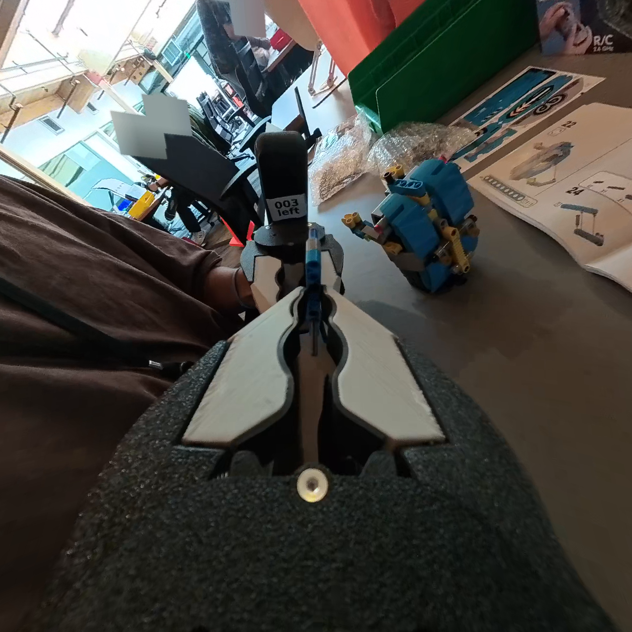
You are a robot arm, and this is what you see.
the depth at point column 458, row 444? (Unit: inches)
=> 2.5 in
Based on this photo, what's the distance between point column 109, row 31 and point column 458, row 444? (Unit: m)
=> 7.080 m
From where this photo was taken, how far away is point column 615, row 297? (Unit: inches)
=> 7.7 in
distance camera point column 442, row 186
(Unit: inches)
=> 8.1 in
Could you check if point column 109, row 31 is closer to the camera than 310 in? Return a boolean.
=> true
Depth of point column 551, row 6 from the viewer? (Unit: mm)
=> 323 mm
